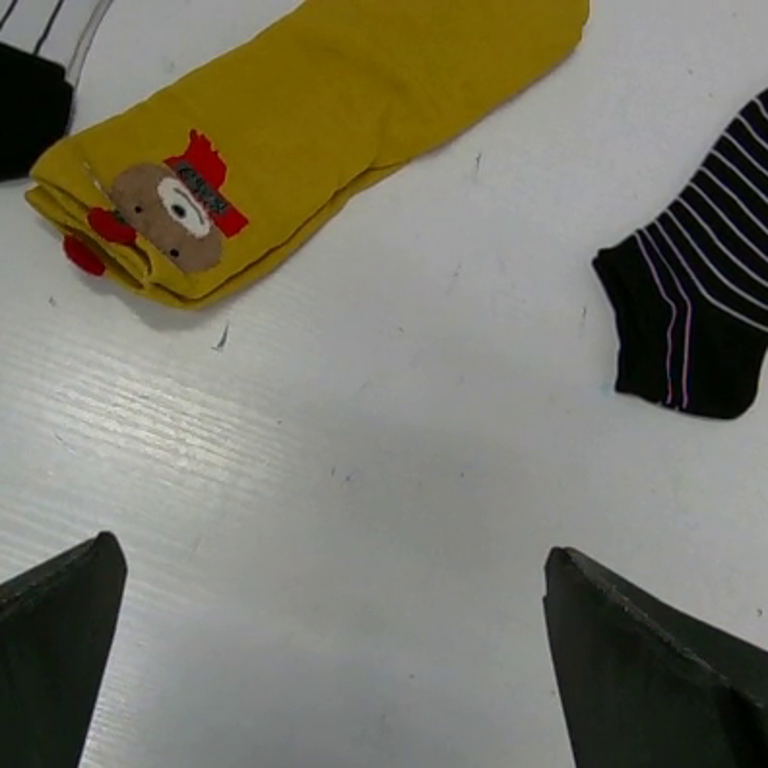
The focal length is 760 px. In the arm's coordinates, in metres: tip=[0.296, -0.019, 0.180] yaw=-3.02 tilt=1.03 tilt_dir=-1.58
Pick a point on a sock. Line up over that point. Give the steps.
Sock: pixel (703, 282)
Where the gripper would land: (257, 567)
Gap right in the picture ≈ 0.205 m
Gap up in the picture ≈ 0.139 m
Picture right, in the arm's axes = (cos(yaw), sin(yaw)) = (cos(-3.02), sin(-3.02)) = (-0.993, -0.121)
Picture up, in the arm's axes = (-sin(yaw), cos(yaw)) = (0.121, -0.993)
Move = gap right * picture right + gap up * picture up = 0.205 * (-0.993, -0.121) + 0.139 * (0.121, -0.993) = (-0.187, -0.163) m
Target = tip + move = (0.296, -0.019) + (-0.187, -0.163) = (0.109, -0.182) m
Length of the move = sqrt((-0.187)^2 + (-0.163)^2) = 0.248 m
Lined up to begin with (within 0.02 m)? 0.248 >= 0.02, so no
